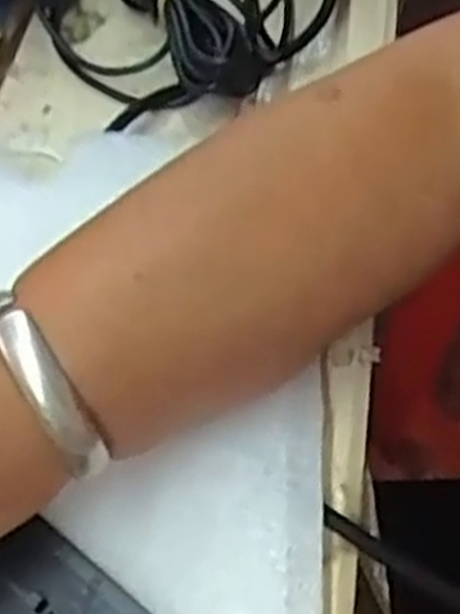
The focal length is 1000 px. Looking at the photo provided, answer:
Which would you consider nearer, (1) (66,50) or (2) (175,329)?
(2) (175,329)

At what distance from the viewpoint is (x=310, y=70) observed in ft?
1.316

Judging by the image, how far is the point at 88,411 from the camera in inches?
10.22

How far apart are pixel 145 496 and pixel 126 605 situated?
30mm

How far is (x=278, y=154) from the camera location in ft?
0.897

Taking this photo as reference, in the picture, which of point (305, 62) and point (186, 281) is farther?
point (305, 62)

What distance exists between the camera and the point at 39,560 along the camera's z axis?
296 millimetres

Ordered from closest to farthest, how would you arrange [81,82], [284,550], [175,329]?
[175,329] < [284,550] < [81,82]

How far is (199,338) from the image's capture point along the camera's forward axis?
265 mm

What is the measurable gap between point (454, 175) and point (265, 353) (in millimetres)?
72

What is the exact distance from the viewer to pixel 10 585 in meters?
0.293

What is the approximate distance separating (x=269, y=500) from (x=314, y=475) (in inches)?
0.59

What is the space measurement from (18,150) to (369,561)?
0.200 metres

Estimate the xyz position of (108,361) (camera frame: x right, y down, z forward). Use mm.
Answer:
(-30, 13, 258)

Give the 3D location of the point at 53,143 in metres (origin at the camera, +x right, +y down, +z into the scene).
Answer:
(-0.068, -0.063, 0.385)

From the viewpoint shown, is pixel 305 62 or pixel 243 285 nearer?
pixel 243 285

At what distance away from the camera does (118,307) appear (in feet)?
0.847

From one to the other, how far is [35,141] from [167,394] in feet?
0.520

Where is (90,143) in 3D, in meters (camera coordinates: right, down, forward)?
(-0.050, -0.058, 0.357)

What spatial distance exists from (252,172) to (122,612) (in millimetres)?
125

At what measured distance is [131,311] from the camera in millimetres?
259

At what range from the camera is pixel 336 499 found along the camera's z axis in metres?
0.303

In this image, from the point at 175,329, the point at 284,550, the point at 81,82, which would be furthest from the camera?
the point at 81,82
